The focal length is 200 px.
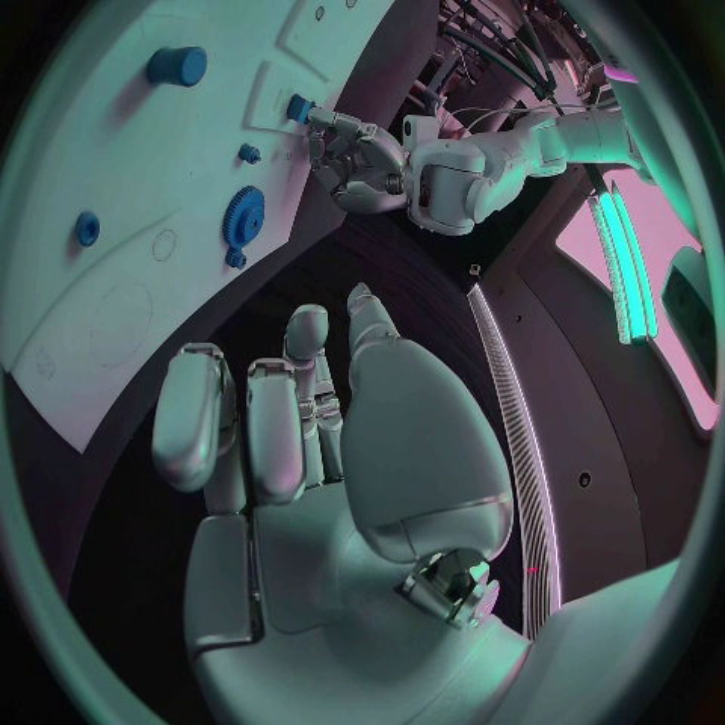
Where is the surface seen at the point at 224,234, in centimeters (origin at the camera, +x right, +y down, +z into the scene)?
(-14.2, -10.9, 17.4)

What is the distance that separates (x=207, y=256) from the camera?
166 mm

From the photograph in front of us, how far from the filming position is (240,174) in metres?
0.152

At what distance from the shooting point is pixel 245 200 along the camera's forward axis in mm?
169

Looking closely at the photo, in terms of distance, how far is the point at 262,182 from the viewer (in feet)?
0.617

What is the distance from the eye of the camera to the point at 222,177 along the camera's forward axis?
13.3 centimetres

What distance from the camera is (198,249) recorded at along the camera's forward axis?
151 mm

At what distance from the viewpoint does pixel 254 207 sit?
0.184 metres

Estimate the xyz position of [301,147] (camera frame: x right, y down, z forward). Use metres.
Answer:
(-0.076, -0.234, 0.211)

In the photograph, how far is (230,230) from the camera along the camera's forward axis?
171 mm

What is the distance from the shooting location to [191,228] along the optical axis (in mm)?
130
